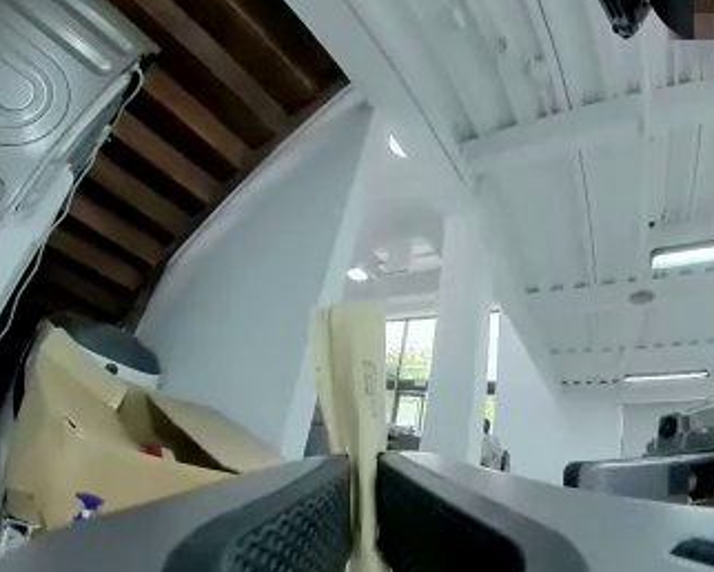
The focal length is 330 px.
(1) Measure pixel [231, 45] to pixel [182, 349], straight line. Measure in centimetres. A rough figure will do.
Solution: Approx. 150 centimetres
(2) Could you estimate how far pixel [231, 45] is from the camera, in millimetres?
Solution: Approx. 1362 millimetres
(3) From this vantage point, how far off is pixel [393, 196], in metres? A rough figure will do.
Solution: Approx. 2.55 metres
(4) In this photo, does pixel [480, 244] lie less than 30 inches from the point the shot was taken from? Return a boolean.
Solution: False
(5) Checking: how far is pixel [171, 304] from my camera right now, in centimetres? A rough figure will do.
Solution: Approx. 190 centimetres
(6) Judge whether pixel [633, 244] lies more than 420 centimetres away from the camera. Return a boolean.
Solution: False
